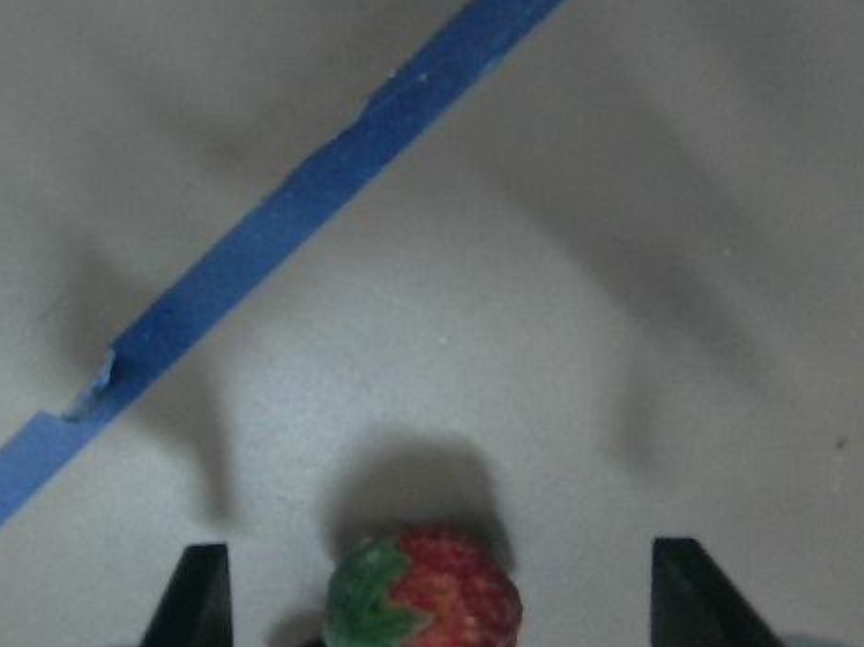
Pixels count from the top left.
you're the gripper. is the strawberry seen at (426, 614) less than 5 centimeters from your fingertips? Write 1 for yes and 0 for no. 1
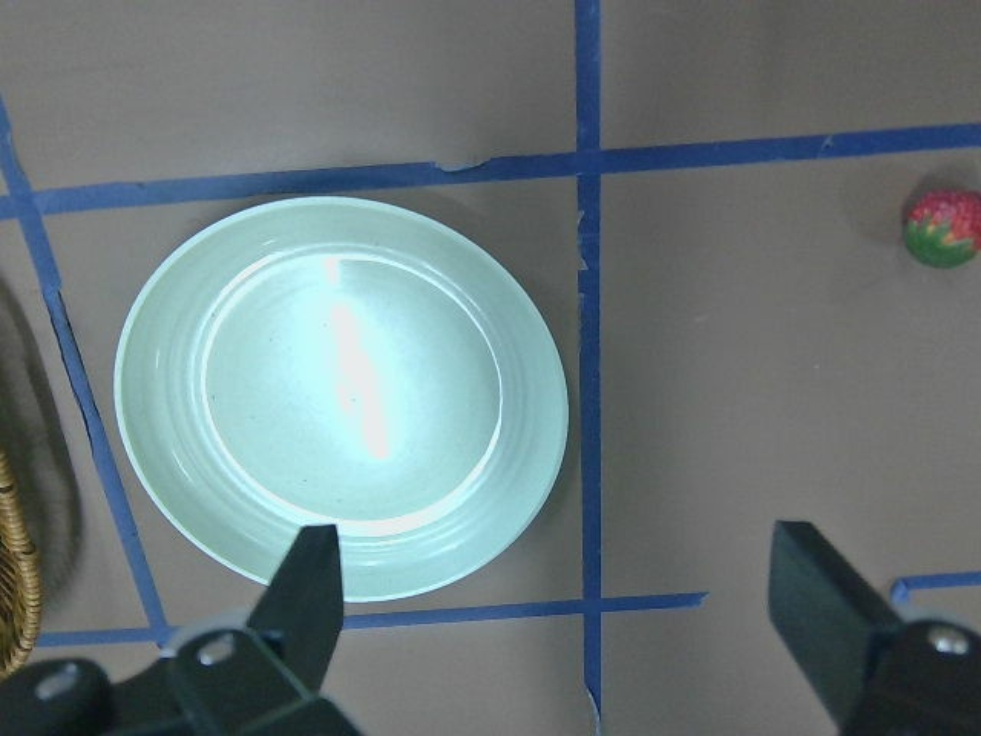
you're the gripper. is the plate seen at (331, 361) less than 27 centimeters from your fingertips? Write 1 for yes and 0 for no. 1
